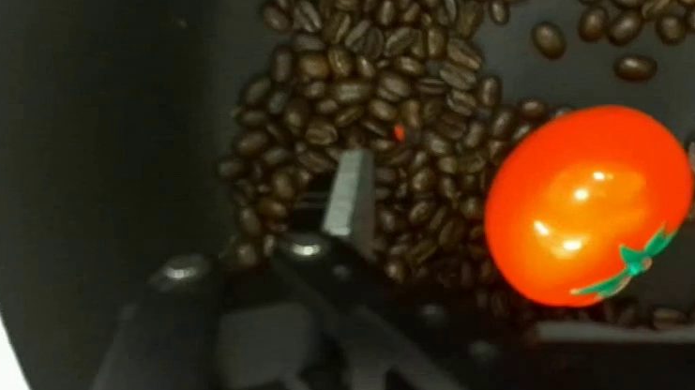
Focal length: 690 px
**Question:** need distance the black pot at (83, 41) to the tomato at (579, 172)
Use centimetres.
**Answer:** 12.7

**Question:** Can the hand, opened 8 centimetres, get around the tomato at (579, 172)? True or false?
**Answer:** True

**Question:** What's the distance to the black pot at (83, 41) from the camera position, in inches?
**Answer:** 6.6

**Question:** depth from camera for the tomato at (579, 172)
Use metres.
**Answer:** 0.175

